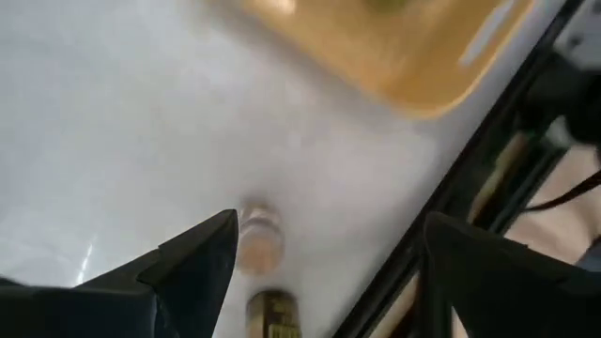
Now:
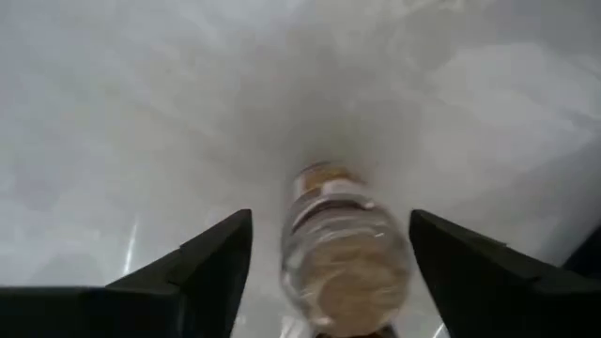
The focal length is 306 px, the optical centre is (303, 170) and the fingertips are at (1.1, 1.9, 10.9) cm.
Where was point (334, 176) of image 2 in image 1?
[259, 206]
